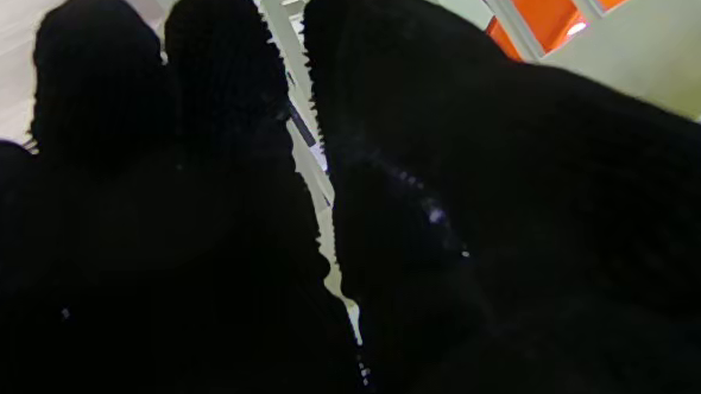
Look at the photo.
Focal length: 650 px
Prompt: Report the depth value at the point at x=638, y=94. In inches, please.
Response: Maybe 7.2 inches.

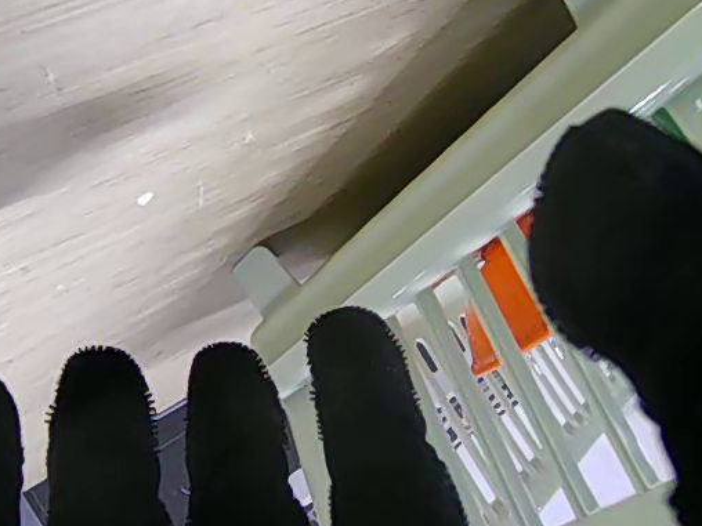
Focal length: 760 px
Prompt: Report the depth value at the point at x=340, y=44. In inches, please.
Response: Maybe 8.8 inches.

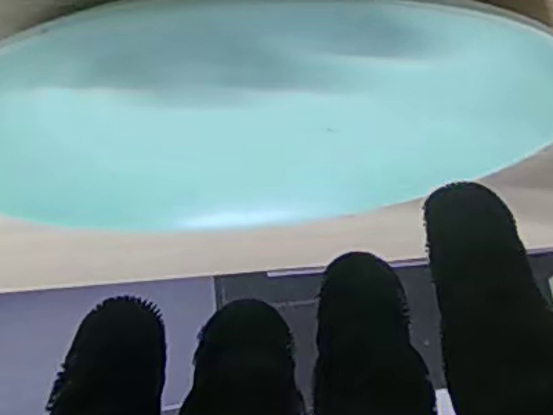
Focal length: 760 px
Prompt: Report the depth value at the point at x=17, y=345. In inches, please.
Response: Maybe 20.8 inches.

